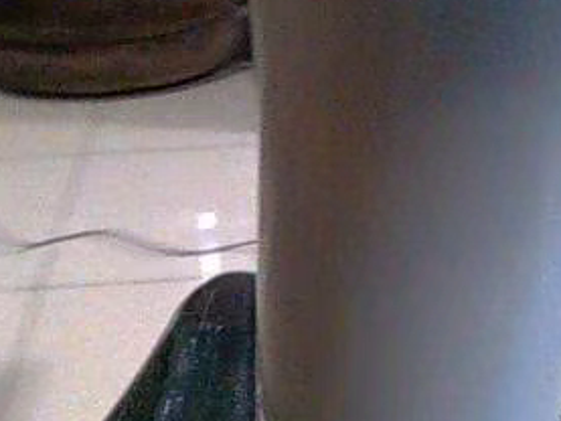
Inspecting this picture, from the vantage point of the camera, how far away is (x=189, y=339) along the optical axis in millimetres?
69

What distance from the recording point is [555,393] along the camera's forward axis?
0.055 meters

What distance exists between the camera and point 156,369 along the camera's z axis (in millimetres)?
69

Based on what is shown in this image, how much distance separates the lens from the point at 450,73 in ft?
0.165

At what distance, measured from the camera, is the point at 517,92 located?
51mm
